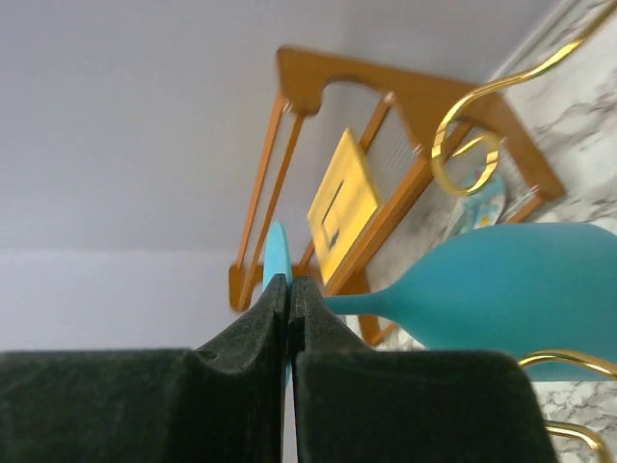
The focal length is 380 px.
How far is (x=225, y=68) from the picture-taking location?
0.479 m

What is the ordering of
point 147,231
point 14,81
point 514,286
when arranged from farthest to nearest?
1. point 147,231
2. point 14,81
3. point 514,286

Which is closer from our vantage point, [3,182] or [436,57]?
[436,57]

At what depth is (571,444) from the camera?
0.393m

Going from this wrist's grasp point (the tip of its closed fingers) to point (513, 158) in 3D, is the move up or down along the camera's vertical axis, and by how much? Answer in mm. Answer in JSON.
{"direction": "up", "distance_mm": 103}

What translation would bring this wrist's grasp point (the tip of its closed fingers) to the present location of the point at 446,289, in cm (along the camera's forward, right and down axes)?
(1.6, 6.6, 0.6)

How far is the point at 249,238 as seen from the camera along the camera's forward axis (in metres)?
0.679

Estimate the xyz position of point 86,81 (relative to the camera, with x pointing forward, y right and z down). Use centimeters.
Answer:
(48.3, -28.8, -19.5)

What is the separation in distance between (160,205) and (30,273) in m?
0.367

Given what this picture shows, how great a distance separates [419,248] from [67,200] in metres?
0.662

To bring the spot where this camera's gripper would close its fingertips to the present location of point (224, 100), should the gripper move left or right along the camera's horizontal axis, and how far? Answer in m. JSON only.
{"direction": "left", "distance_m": 0.113}

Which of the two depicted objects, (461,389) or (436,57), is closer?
(461,389)

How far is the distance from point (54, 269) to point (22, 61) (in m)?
0.558

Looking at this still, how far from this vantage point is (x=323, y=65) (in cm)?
41.1

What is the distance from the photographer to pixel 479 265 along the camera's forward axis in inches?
6.51

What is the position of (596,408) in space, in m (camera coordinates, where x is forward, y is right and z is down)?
(0.370, 0.282, 0.173)

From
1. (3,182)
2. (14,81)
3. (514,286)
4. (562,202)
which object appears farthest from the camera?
(3,182)

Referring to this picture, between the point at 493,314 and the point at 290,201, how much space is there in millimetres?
636

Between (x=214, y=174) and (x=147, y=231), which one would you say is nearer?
(x=214, y=174)

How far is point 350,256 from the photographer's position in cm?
55.9

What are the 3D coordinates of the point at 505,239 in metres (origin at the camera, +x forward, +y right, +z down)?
(0.172, 0.089, 0.003)

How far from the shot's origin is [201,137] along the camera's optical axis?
59.2cm

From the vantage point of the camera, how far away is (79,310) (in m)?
0.837

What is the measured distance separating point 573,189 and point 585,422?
0.239 meters

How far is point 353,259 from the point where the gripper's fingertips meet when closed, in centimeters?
40.7

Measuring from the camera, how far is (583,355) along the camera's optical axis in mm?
159

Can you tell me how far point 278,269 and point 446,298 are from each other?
0.074m
